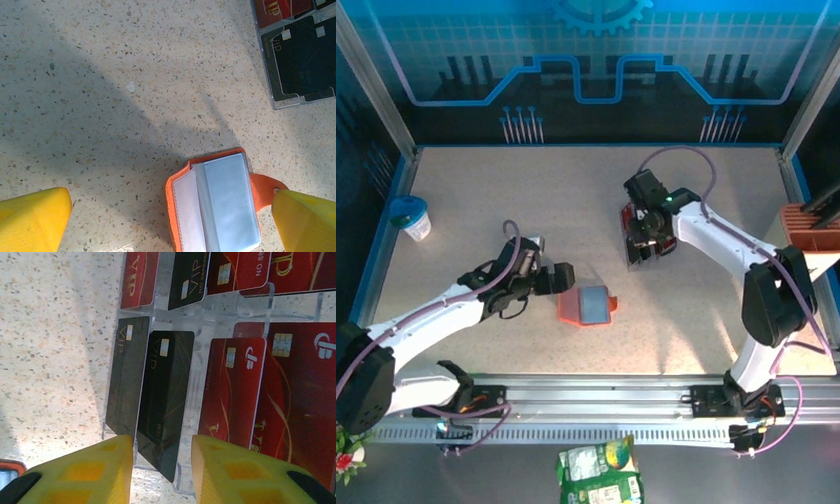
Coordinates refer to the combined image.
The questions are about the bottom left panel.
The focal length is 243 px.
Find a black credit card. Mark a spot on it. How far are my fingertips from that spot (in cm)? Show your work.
Where the fingertips would meet: pixel (161, 448), depth ≈ 9.3 cm
Black credit card: pixel (167, 393), depth ≈ 14.4 cm
Forward = object depth - fingertip depth = 14.4 - 9.3 = 5.1 cm
Right of the fingertips ≈ 0.4 cm
Down from the fingertips ≈ -1.4 cm
Distance = sqrt(forward^2 + right^2 + down^2) = sqrt(5.1^2 + 0.4^2 + (-1.4)^2) = 5.3 cm
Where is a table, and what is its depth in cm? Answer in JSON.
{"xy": [34, 300], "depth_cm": 19.5}
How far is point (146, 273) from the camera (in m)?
0.16
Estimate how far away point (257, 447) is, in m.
0.12
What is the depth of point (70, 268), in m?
0.20
